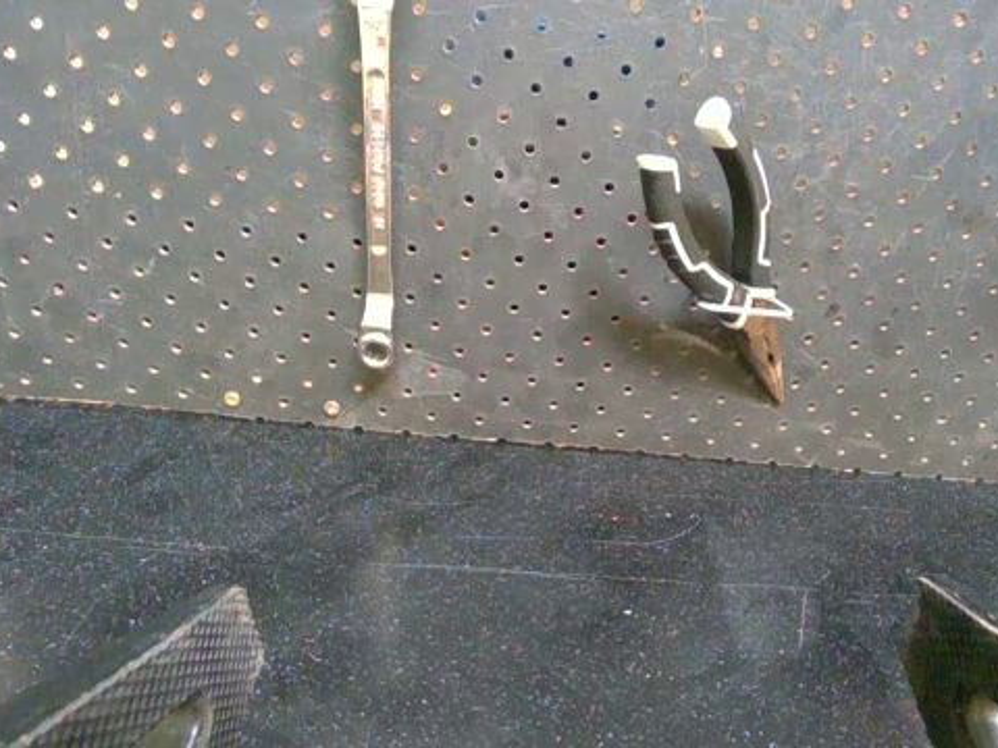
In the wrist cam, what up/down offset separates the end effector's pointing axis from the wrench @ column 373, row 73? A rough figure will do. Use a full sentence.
In the gripper frame, the vertical correction needed to align with the wrench @ column 373, row 73 is 6 cm up.
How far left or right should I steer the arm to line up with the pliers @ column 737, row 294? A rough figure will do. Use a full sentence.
I need to move sideways to line up with the pliers @ column 737, row 294, and the move is 6 cm right.
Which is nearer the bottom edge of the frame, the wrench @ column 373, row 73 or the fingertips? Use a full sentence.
The fingertips are nearer the bottom of the frame than the wrench @ column 373, row 73.
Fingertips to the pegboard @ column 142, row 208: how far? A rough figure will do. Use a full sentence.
From the end effector fingertips to the pegboard @ column 142, row 208 it is 31 cm.
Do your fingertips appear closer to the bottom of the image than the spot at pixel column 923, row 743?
No.
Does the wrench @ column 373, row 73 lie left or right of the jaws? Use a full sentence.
Relative to the end effector, the wrench @ column 373, row 73 falls on the left.
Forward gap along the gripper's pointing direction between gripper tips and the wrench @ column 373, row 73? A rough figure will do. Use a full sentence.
The axial distance from the jaws to the wrench @ column 373, row 73 is 24 cm.
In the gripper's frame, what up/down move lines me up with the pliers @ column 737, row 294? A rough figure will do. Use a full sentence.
The up/down move of the end effector in its own frame that lines it up with the pliers @ column 737, row 294 is 3 cm down.
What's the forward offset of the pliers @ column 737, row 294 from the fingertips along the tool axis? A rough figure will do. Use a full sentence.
The forward distance from the fingertips along the approach axis to the pliers @ column 737, row 294 is 22 cm.
